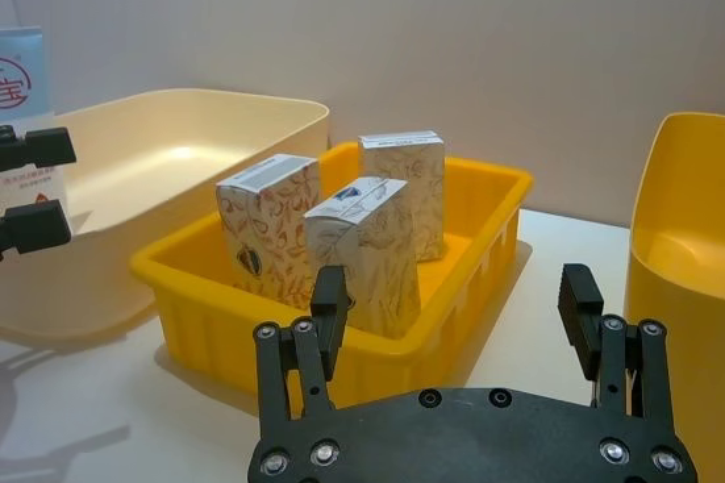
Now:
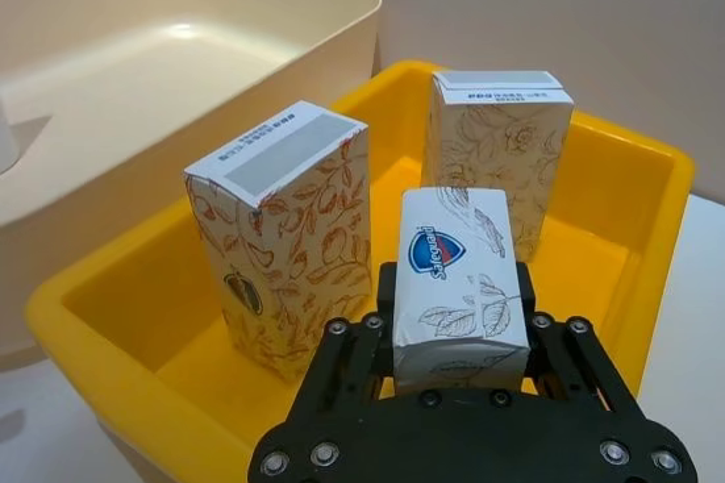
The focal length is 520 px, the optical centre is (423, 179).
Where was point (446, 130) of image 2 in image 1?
[368, 166]
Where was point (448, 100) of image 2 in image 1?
[366, 147]
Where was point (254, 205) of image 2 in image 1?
[257, 192]
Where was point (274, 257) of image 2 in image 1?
[268, 228]
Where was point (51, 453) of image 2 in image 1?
[128, 379]
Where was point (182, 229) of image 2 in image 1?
[210, 230]
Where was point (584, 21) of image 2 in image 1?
[465, 107]
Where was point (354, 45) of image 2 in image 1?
[311, 140]
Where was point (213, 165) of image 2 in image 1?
[232, 181]
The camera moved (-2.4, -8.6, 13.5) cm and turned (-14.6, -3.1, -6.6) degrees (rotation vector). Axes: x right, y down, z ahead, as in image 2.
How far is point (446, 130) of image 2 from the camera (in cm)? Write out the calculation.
Match in image 1: (368, 166)
Lens distortion: small
Without the rotation = (368, 166) rotated by (14.6, 3.1, 6.6) degrees = (405, 25)
Parallax in y = 25 - 130 = -105 px
Pixels from centre = 25 - 179 = -154 px
Depth = (focal length · move down - pixels from centre · move ahead) / parallax = (520 · (-8.6) - (-154) · 13.5) / (-105) = (-4472 - (-2079)) / (-105) = -2393 / (-105) = 22.8 cm
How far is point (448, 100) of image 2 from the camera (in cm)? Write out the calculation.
Match in image 1: (366, 147)
Lens distortion: small
Without the rotation = (366, 147) rotated by (14.6, 3.1, 6.6) degrees = (404, 4)
Parallax in y = 4 - 100 = -96 px
Pixels from centre = 4 - 179 = -175 px
Depth = (focal length · move down - pixels from centre · move ahead) / parallax = (520 · (-8.6) - (-175) · 13.5) / (-96) = (-4472 - (-2362.5)) / (-96) = -2109.5 / (-96) = 22.0 cm
